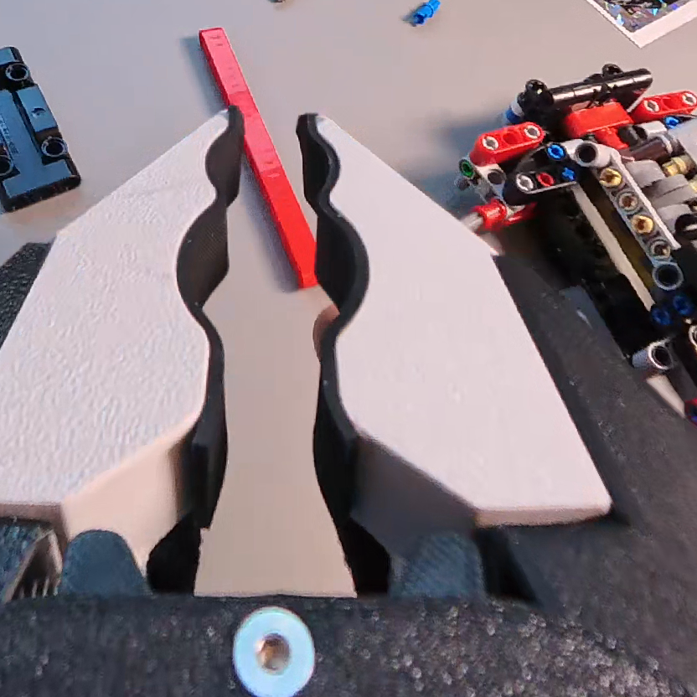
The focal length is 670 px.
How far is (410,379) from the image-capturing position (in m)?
0.08

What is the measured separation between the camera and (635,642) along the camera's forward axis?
6.4cm

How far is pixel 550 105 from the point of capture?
0.21m

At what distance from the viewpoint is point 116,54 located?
0.21 meters

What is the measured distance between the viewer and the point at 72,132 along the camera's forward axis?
19.9 centimetres

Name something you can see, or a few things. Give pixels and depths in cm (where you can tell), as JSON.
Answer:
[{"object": "black plate", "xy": [11, 127], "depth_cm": 19.2}, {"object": "red beam", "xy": [257, 153]}, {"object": "half-built chassis", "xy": [693, 249], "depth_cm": 17.5}]

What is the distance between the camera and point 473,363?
8.3cm

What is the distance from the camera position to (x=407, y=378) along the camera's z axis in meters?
0.08
